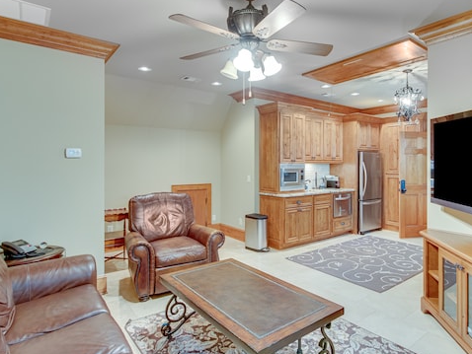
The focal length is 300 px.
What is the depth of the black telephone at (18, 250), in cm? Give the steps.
Opposite edges: (2, 250), (36, 246)
True span across the line of sight ≈ 29.8 cm
Span in the image = √((36 - 2)² + (250 - 246)²) = 34 px
Distance from the camera = focal length × true span / span in the image = 300 × 29.8 / 34 = 262.9 cm
